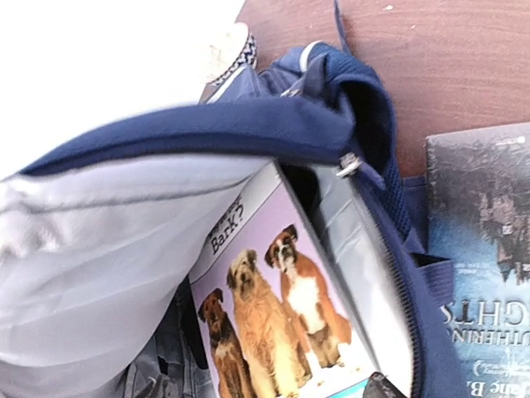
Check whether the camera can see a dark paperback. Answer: yes
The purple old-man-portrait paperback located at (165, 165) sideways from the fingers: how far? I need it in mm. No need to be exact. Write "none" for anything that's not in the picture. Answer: none
